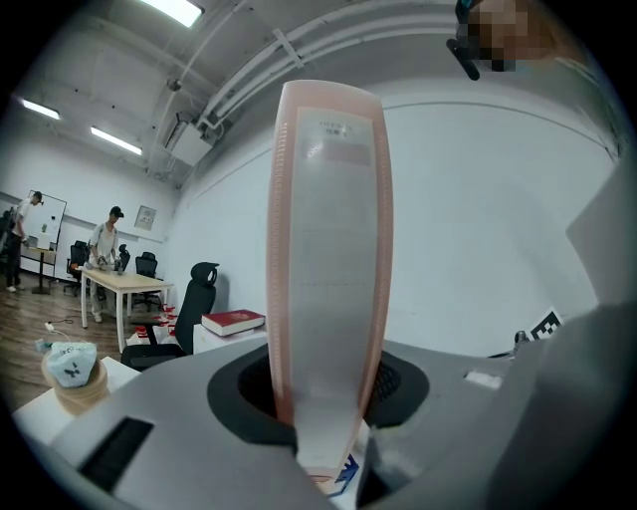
What depth does the camera see point (262, 247) at? Tell me briefly.
Somewhere near 894 millimetres.

In this picture, how far from the camera is point (268, 173)? Tell me briefly.
It's 1052 millimetres away.

What's the camera depth reading for point (208, 297)? Tell me briefly.
Looks like 801 millimetres.

